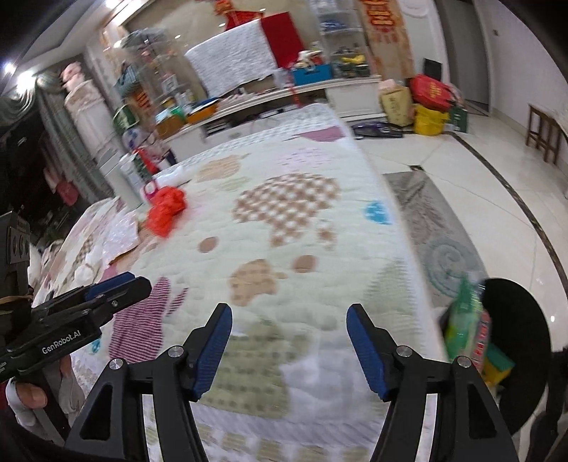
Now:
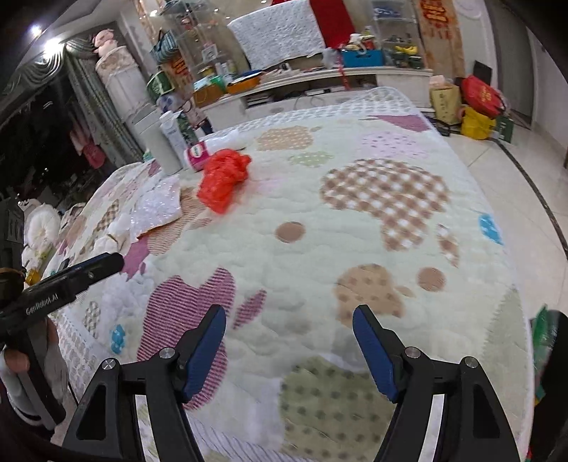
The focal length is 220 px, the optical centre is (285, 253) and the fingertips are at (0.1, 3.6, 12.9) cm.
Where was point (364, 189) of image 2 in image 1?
[265, 202]
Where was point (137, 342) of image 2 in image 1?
[109, 341]
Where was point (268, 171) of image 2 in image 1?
[200, 200]
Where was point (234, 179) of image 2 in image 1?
[172, 210]
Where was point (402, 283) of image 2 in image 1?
[279, 269]
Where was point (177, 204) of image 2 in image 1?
[135, 234]
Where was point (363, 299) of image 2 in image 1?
[249, 285]
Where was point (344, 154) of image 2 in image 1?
[260, 175]
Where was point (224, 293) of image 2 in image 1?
[164, 294]
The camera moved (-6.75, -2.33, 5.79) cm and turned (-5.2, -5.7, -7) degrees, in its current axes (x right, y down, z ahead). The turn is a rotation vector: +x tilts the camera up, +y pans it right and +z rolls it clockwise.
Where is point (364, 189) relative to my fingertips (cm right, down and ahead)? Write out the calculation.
In image 1: (265, 202)
Lens distortion: too large to triangulate
Depth by eye ≈ 20.3 cm
Right of the camera ≈ 7.9 cm
Down from the camera ≈ -6.4 cm
From the fingertips = (right, down, depth) - fingertips = (7.9, -6.4, 20.3) - (0.1, 3.6, 12.9) = (7.8, -10.0, 7.4) cm
Is that point where the fingertips would close? no
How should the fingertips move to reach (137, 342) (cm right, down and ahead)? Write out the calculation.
In image 1: (109, 341)
Lens distortion: too large to triangulate
Depth by eye ≈ 16.6 cm
Right of the camera ≈ -14.4 cm
Down from the camera ≈ 8.7 cm
From the fingertips = (right, down, depth) - fingertips = (-14.4, 8.7, 16.6) - (0.1, 3.6, 12.9) = (-14.5, 5.1, 3.7) cm
Is that point where the fingertips would close? no
